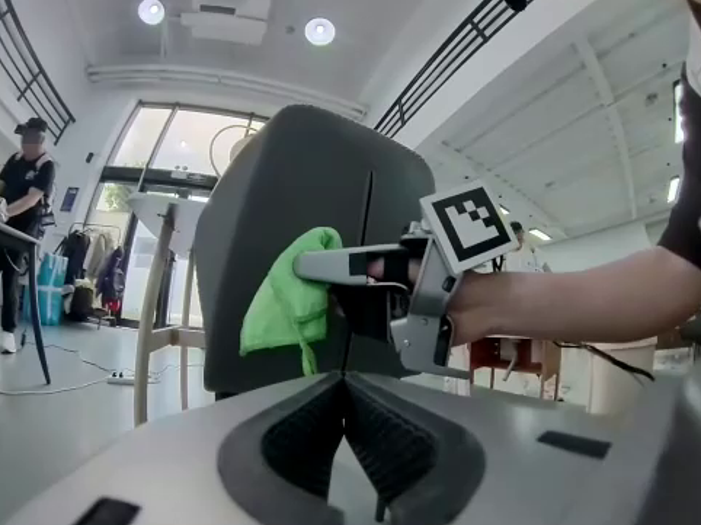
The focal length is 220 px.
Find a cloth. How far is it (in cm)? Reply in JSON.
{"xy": [290, 303], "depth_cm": 19.6}
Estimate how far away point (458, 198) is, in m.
0.156
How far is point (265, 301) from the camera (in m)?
0.201
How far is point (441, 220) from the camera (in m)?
0.152
